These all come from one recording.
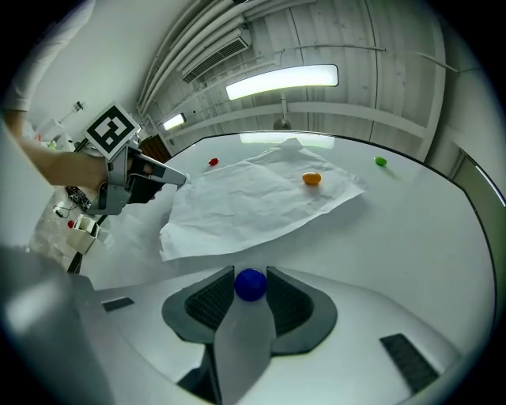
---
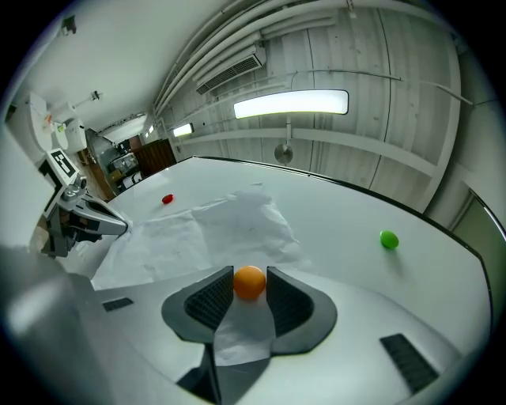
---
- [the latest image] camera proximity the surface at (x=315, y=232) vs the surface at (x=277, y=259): surface at (x=277, y=259)
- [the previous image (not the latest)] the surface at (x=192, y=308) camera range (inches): 2.0
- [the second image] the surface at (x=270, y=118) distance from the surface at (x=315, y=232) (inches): 62.8
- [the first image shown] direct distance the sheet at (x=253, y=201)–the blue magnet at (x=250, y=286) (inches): 4.4
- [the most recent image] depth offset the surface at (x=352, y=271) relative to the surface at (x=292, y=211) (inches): -3.2
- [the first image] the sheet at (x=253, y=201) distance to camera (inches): 6.9
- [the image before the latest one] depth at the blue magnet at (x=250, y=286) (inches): 3.7
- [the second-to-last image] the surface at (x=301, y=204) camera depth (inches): 6.0
